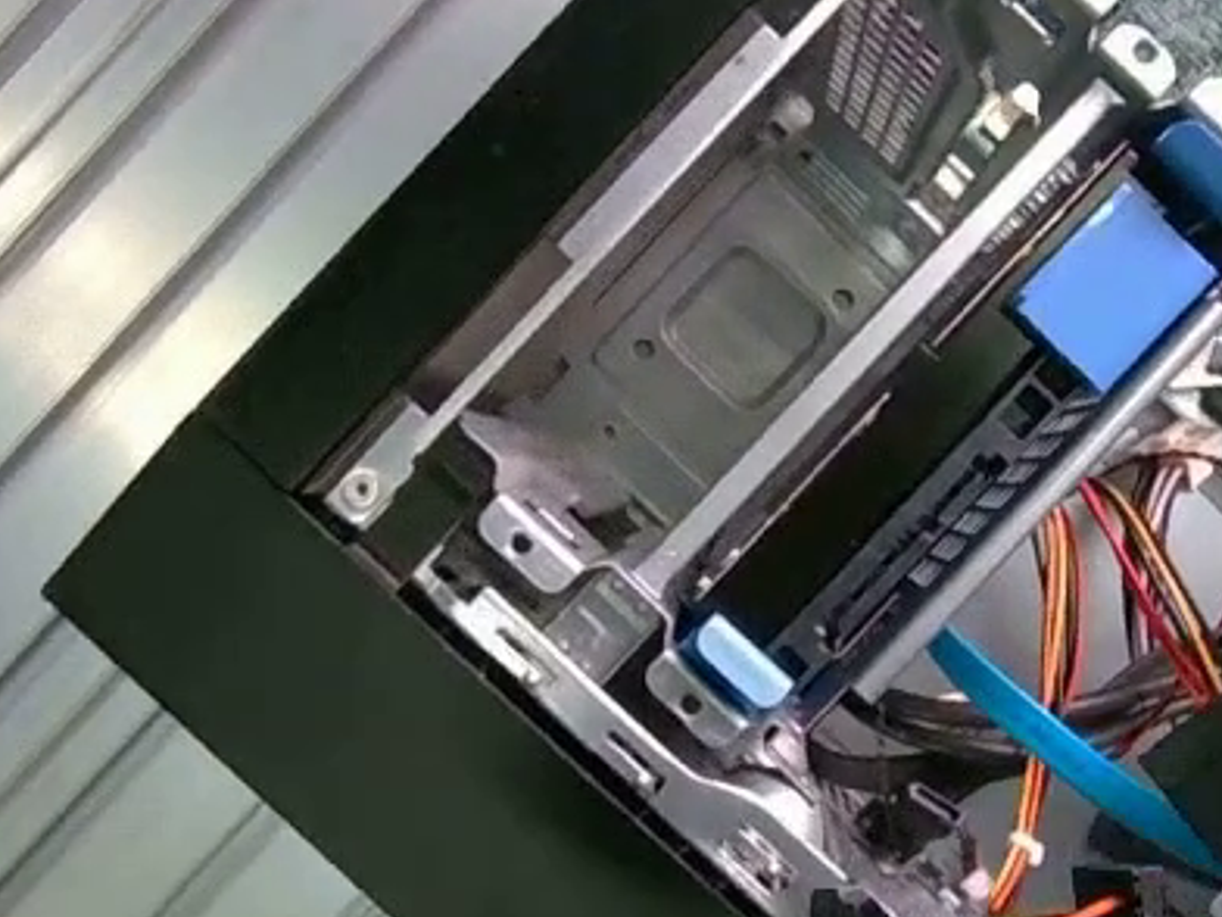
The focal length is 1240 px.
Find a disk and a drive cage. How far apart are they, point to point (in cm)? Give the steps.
Disk: pixel (967, 506), depth ≈ 19.8 cm
Drive cage: pixel (737, 338), depth ≈ 34.4 cm
Gap in the image plane ≈ 6.2 cm
Depth gap = 34.4 - 19.8 = 14.6 cm
Straight-line distance = sqrt(gap in the image plane^2 + depth gap^2) = sqrt(6.2^2 + 14.6^2) = 15.9 cm
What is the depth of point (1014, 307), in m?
0.190
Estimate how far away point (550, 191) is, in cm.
17.4
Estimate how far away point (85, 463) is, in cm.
34.8
